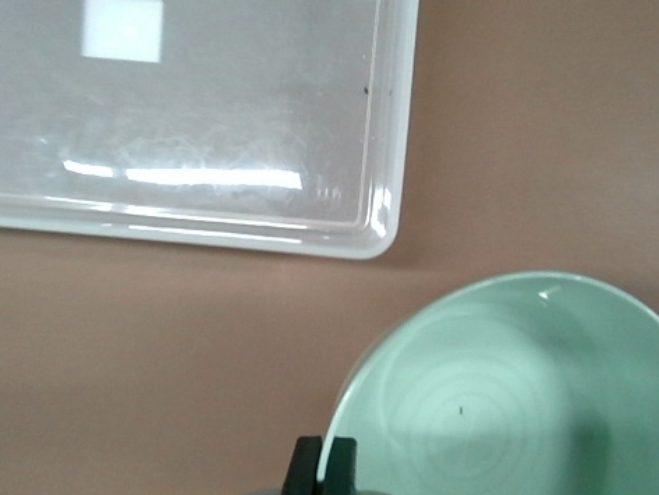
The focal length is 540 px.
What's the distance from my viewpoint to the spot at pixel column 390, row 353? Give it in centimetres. 18.6 cm.
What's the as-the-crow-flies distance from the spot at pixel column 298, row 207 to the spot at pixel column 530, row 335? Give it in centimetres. 17.4 cm.
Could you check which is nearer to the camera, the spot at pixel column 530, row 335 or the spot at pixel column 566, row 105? The spot at pixel column 530, row 335.
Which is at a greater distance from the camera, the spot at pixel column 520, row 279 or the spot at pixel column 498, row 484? The spot at pixel column 498, row 484.
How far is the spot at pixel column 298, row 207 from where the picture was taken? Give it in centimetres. 32.2 cm.
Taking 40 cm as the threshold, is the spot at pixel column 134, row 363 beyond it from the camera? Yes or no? No.
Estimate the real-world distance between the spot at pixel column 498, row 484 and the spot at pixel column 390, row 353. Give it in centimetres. 6.4 cm.
